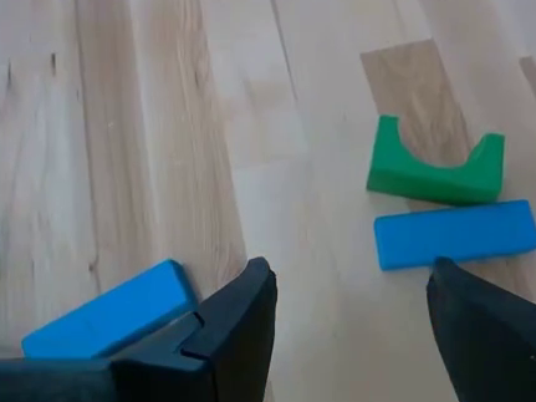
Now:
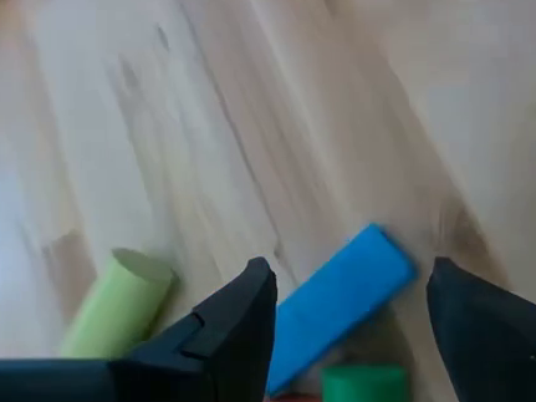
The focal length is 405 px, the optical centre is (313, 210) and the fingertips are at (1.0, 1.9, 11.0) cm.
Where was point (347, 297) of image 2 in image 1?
[133, 310]
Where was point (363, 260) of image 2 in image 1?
[155, 284]
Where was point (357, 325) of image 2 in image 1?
[141, 332]
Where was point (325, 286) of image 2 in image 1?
[121, 299]
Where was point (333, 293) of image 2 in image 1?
[123, 305]
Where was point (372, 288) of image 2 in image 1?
[154, 307]
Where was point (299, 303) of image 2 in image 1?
[94, 308]
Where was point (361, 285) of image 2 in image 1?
[146, 303]
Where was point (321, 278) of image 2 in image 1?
[119, 292]
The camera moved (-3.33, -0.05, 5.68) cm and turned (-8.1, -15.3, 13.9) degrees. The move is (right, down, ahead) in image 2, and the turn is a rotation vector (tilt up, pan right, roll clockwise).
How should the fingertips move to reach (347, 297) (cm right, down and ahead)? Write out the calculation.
Same point in image 1: (133, 310)
Lens distortion: small
Without the rotation = (133, 310) rotated by (8.1, 15.3, -13.9) degrees = (273, 270)
Disparity in x = 273 - 347 = -74 px
Pixels from centre = 273 - 313 = -40 px
Depth = (focal length · move right - pixels from centre · move ahead) / disparity = (405 · (-3.33) - (-40) · 5.68) / (-74) = (-1348.65 - (-227.2)) / (-74) = -1121.45 / (-74) = 15.2 cm
Right of the camera = (x - centre x) · depth / focal length = (347 - 313) · 15.2 / 405 = 1.3 cm
Down from the camera = (y - centre y) · depth / focal length = (297 - 210) · 15.2 / 405 = 3.3 cm
From the fingertips = (right, down, depth) - fingertips = (1.3, 3.3, 15.2) - (1.0, 1.9, 11.0) = (0.3, 1.4, 4.2) cm
Would closing now pinch that exact spot? no
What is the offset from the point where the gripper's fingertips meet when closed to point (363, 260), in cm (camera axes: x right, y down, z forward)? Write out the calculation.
Same point in image 1: (155, 284)
Lens distortion: small
Without the rotation = (155, 284) rotated by (8.1, 15.3, -13.9) degrees = (285, 244)
Disparity in x = 285 - 363 = -78 px
Pixels from centre = 285 - 313 = -28 px
Depth = (focal length · move right - pixels from centre · move ahead) / disparity = (405 · (-3.33) - (-28) · 5.68) / (-78) = (-1348.65 - (-159.04)) / (-78) = -1189.61 / (-78) = 15.3 cm
Right of the camera = (x - centre x) · depth / focal length = (363 - 313) · 15.3 / 405 = 1.9 cm
Down from the camera = (y - centre y) · depth / focal length = (260 - 210) · 15.3 / 405 = 1.9 cm
From the fingertips = (right, down, depth) - fingertips = (1.9, 1.9, 15.3) - (1.0, 1.9, 11.0) = (0.9, 0.0, 4.3) cm
Would closing now pinch that exact spot? no
